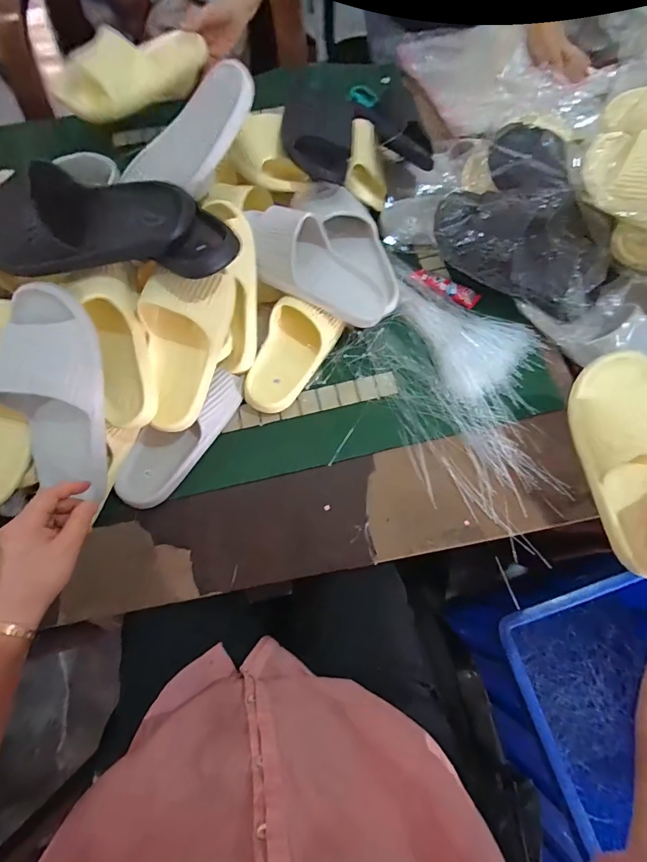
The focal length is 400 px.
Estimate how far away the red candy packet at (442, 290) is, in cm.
65.4
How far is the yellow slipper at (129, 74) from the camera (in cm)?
72.7
